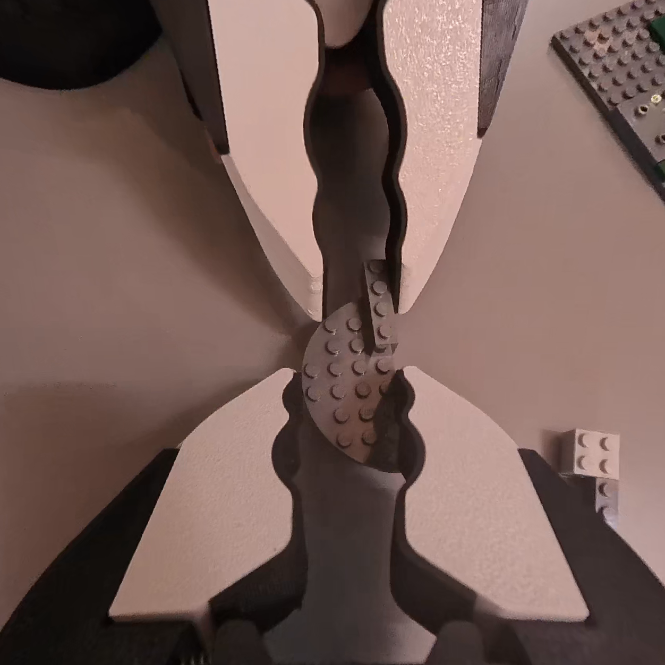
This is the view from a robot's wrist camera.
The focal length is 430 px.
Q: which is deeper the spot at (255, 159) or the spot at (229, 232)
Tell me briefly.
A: Farther: the spot at (229, 232)
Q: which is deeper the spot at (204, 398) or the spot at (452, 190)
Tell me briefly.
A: Farther: the spot at (204, 398)
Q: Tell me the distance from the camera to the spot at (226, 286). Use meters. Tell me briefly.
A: 0.183 metres.
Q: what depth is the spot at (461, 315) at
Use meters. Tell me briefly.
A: Looks like 0.177 metres.
